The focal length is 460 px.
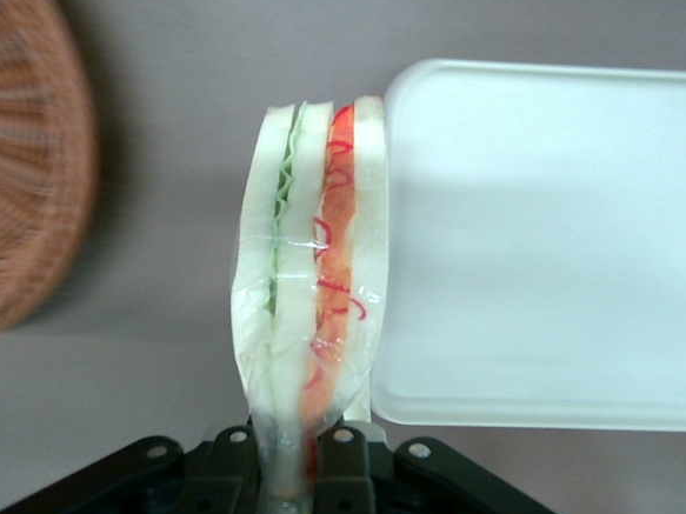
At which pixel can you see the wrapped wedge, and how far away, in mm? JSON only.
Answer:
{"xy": [311, 307], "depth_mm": 131}

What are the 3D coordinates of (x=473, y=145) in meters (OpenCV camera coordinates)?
(0.085, -0.073, 0.297)

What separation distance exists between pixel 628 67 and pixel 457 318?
19.6 centimetres

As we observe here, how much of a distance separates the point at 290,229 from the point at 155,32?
0.682 ft

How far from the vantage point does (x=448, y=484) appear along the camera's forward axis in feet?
0.319

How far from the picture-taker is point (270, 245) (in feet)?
0.449

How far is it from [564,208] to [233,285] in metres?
0.256

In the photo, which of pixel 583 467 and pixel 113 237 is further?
pixel 583 467

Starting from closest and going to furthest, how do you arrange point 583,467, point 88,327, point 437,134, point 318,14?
point 318,14 → point 437,134 → point 88,327 → point 583,467

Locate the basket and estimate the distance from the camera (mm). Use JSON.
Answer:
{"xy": [19, 153], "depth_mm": 281}

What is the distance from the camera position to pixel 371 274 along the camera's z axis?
0.134 meters

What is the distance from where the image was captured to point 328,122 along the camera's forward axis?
0.158 metres

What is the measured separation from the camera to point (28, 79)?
10.46 inches

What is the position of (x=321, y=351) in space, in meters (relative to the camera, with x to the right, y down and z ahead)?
(-0.006, 0.026, 0.128)

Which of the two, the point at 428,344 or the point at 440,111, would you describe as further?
the point at 428,344

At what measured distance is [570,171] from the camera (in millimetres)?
304

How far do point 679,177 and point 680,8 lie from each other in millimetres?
103

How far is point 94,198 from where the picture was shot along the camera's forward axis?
30.4 cm

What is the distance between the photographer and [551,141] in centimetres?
29.7
